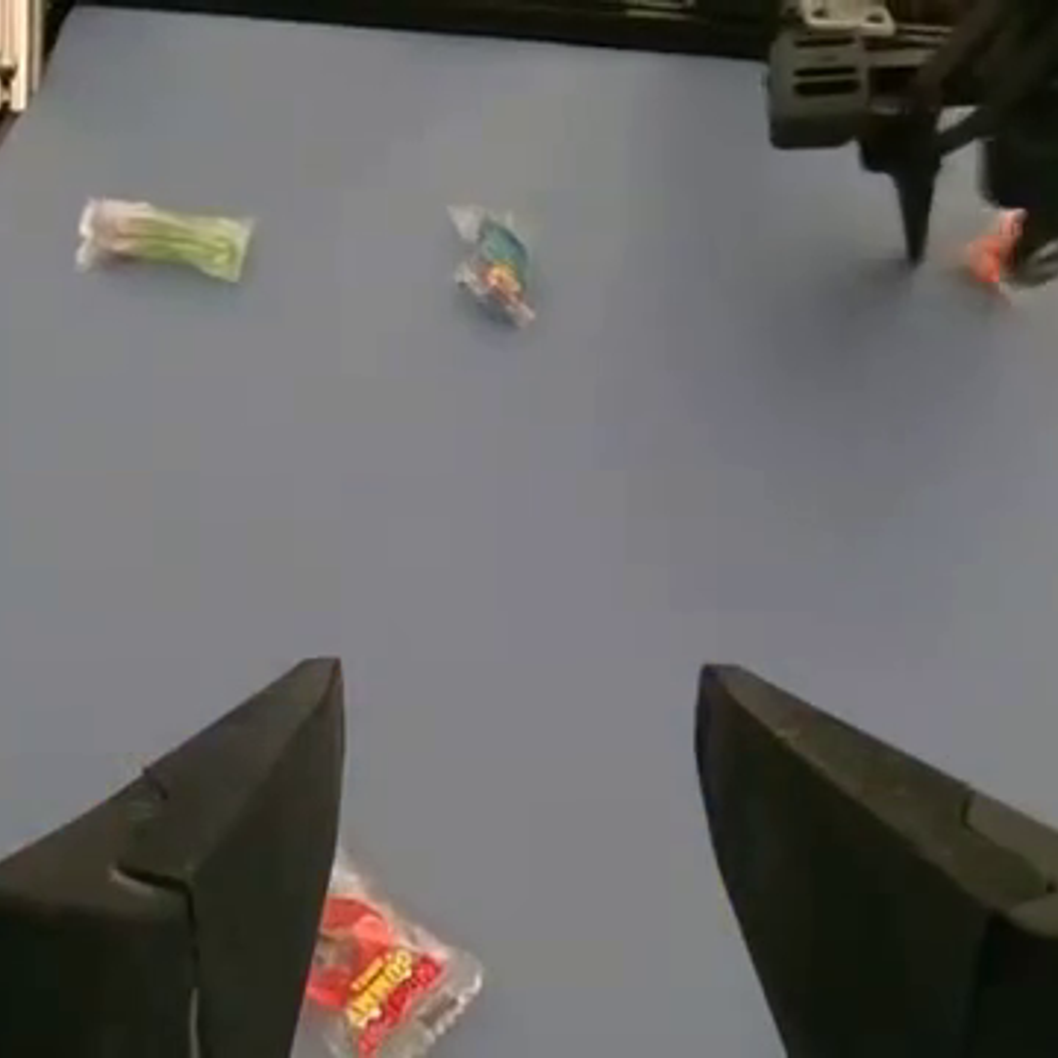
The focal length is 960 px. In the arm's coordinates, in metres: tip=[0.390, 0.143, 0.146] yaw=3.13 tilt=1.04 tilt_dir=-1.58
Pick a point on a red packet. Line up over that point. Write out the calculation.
Red packet: pixel (392, 985)
Where the gripper would land: (490, 1012)
Offset right in the picture ≈ -0.023 m
Offset up in the picture ≈ 0.004 m
Picture right, in the arm's axes = (cos(yaw), sin(yaw)) = (cos(3.13), sin(3.13)) = (-1.000, 0.012)
Picture up, in the arm's axes = (-sin(yaw), cos(yaw)) = (-0.012, -1.000)
Move = offset right × picture right + offset up × picture up = -0.023 × (-1.000, 0.012) + 0.004 × (-0.012, -1.000) = (0.023, -0.004) m
Goal = tip + move = (0.390, 0.143) + (0.023, -0.004) = (0.413, 0.139) m
Length of the move = √(0.023² + (-0.004)²) = 0.023 m
Lined up already (within 0.02 m)? 0.023 ≥ 0.02, so no
